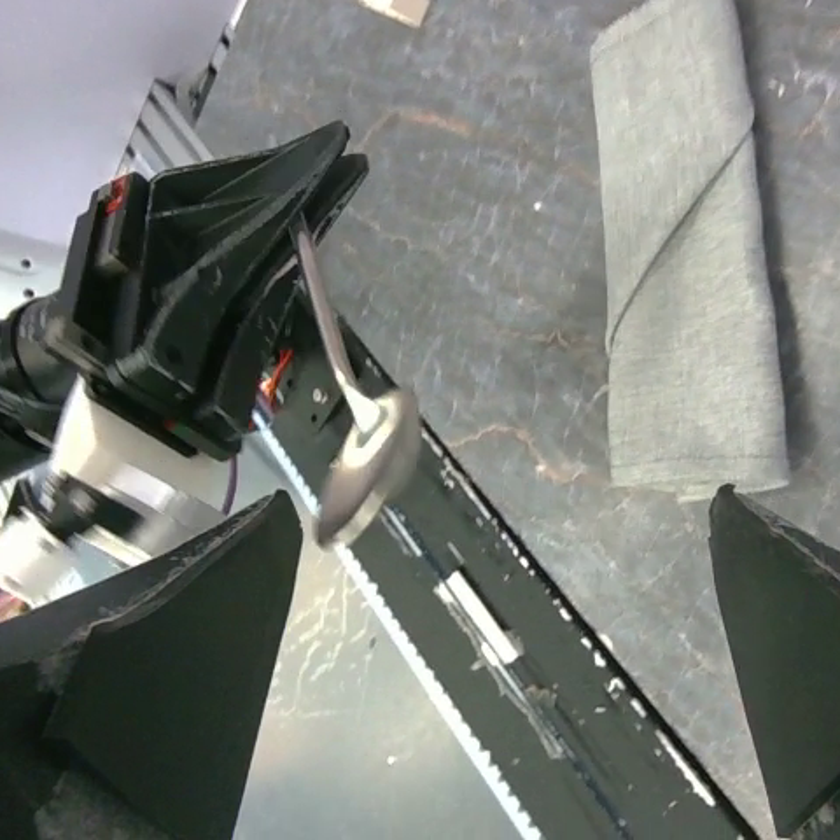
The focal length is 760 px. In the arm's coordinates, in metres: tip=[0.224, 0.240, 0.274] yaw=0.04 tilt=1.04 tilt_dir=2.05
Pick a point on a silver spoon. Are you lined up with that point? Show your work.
Silver spoon: pixel (373, 468)
Going straight down, the gripper lands at: (831, 461)
Error right in the image ≈ -0.057 m
Error up in the image ≈ 0.005 m
Image right, in the arm's axes = (cos(yaw), sin(yaw)) = (cos(0.04), sin(0.04)) = (0.999, 0.040)
Image up, in the arm's axes = (-sin(yaw), cos(yaw)) = (-0.040, 0.999)
Move = error right × image right + error up × image up = -0.057 × (0.999, 0.040) + 0.005 × (-0.040, 0.999) = (-0.057, 0.003) m
Target = tip + move = (0.224, 0.240) + (-0.057, 0.003) = (0.167, 0.243) m
Length of the move = √((-0.057)² + 0.003²) = 0.057 m
Lined up (within 0.02 m)? 0.057 ≥ 0.02, so no
